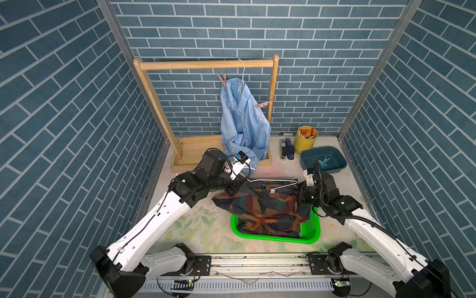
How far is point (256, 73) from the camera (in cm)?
93.8
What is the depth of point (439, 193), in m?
0.630
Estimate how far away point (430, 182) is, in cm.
66.4
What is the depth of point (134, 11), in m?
0.741
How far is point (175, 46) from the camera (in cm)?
83.8
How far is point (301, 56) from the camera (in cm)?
87.4
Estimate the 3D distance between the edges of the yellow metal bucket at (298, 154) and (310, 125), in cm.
18.0
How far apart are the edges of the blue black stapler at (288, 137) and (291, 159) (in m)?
0.144
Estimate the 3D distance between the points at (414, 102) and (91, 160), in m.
1.254
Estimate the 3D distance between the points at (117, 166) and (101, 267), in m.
0.485
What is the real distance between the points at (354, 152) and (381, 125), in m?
0.272
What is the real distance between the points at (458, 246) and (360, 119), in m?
0.702
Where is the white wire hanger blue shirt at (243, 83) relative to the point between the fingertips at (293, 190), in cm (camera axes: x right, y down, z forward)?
-22.4, -46.4, -4.1
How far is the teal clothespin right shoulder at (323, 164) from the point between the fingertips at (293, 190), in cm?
36.7
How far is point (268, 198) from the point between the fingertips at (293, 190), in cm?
13.4
